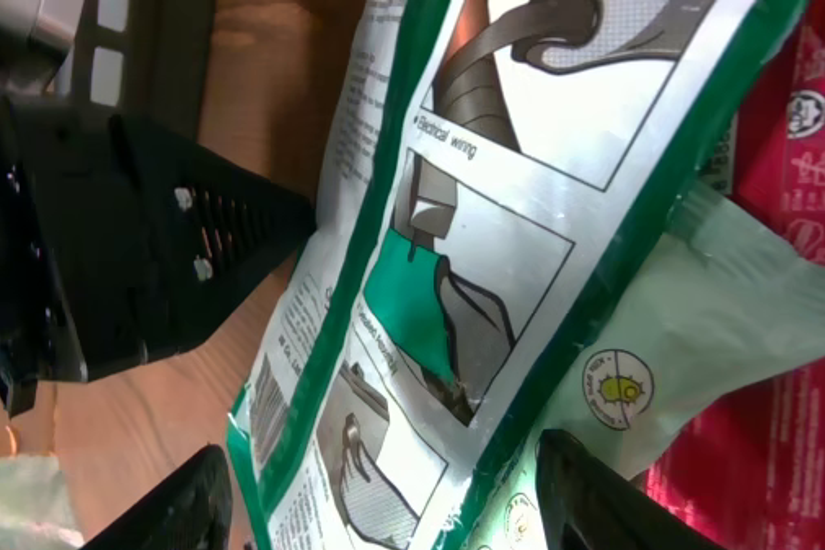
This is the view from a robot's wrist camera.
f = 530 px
(1) For alignment with the teal packet at (731, 312), is a left correction of the hand required? Yes or no?
Solution: no
(2) Would a 10cm advance of the TCP along its approach vector fall short of the barcode at (268, 416)? Yes or no?
Solution: no
(3) left/right distance from the fingertips to the barcode at (268, 416)
Use centimeters.
Solution: 4cm left.
(4) Is the gap between the fingertips and the red packet at (745, 474) smaller than 10cm? Yes or no?
Solution: yes
